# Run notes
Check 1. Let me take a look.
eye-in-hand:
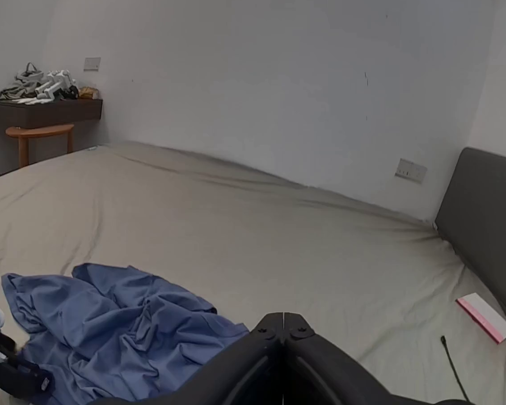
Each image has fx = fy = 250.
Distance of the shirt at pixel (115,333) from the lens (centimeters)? 33.0 cm
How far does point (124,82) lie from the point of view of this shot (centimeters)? 141.9 cm
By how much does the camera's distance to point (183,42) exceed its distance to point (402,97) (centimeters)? 16.9 cm
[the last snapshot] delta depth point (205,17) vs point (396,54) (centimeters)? 16.1 cm
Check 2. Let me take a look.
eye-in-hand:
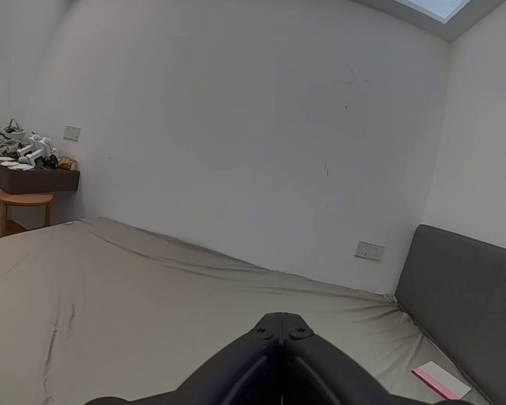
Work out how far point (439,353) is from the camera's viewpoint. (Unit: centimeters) 74.3 cm
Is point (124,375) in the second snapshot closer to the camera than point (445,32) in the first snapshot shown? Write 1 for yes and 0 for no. 1
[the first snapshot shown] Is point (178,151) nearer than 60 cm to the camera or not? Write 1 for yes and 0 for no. 0
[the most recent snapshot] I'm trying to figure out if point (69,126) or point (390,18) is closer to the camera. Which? Point (390,18)
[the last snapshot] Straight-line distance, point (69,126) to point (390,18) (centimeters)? 240.7 cm
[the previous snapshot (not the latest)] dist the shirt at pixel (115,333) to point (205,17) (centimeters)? 151.5 cm
